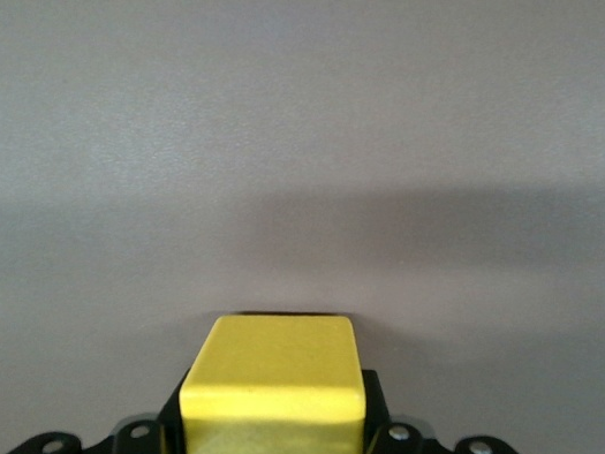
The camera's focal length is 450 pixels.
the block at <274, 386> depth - 0.120 m
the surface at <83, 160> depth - 0.173 m
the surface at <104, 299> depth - 0.177 m
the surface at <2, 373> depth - 0.185 m
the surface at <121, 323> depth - 0.177 m
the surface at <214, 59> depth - 0.164 m
